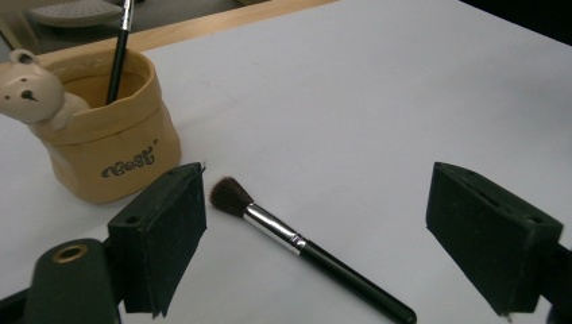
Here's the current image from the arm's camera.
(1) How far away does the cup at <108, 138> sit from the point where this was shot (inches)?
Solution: 6.7
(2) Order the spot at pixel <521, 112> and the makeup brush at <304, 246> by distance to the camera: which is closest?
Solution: makeup brush at <304, 246>
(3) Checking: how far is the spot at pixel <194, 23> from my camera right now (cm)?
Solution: 43.1
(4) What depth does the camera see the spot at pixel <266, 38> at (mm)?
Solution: 370
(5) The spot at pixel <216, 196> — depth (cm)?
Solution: 19.9
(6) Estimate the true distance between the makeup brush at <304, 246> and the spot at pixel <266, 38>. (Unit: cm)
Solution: 28.3
